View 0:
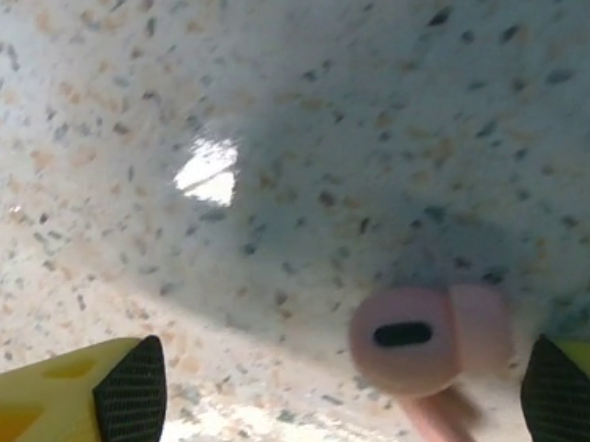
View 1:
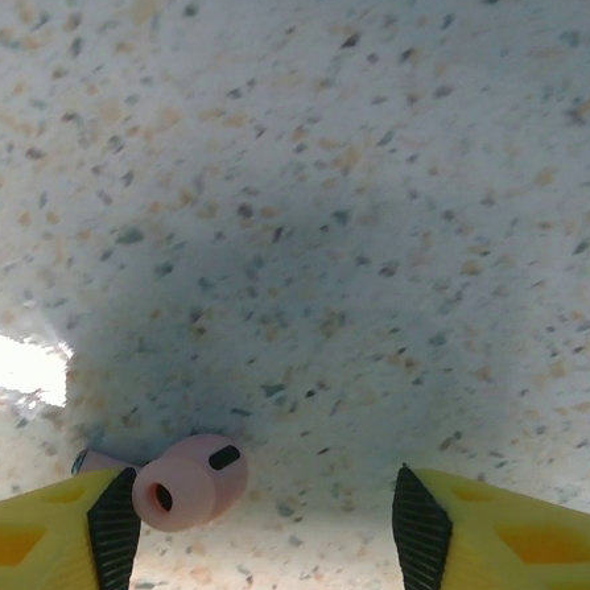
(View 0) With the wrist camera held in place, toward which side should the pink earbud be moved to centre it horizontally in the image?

left

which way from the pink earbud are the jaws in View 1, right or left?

right

